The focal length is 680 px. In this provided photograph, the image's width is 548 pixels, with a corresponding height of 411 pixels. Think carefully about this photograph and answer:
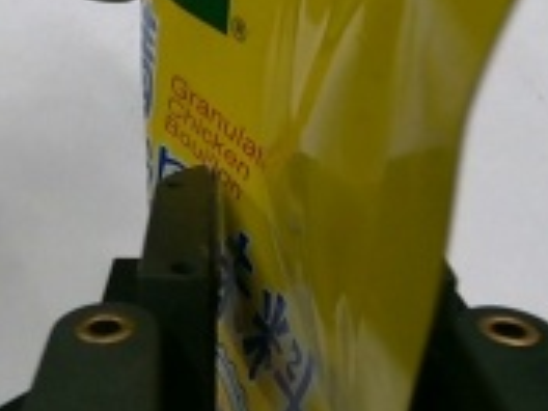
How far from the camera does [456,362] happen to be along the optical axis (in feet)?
0.245

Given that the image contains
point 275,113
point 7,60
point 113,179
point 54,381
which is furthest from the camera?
point 7,60

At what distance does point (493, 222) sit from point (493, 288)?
34 millimetres

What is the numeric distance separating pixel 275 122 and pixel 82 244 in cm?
19.6

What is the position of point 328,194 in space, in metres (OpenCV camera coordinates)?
(0.006, -0.001, 0.073)

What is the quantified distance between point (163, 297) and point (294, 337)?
0.066ft

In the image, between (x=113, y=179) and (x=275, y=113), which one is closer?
(x=275, y=113)

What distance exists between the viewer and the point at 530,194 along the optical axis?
0.951ft

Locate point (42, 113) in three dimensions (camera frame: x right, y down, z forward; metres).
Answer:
(-0.116, -0.046, 0.327)

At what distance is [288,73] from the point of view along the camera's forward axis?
0.274 feet

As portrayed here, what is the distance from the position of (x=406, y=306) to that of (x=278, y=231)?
0.027 metres

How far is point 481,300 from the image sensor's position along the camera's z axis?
250 millimetres

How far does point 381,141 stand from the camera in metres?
0.064

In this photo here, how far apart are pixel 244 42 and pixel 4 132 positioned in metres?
0.258

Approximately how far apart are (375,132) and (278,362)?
0.136 ft

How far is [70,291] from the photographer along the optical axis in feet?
0.820

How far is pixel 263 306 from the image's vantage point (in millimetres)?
95

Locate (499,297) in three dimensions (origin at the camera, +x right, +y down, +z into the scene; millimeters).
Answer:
(80, 33, 251)

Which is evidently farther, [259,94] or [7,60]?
[7,60]

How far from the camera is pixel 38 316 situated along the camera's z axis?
24.1 cm

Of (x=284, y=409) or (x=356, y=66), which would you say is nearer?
(x=356, y=66)

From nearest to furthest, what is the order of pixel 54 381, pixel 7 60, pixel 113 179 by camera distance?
1. pixel 54 381
2. pixel 113 179
3. pixel 7 60

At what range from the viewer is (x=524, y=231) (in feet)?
0.901
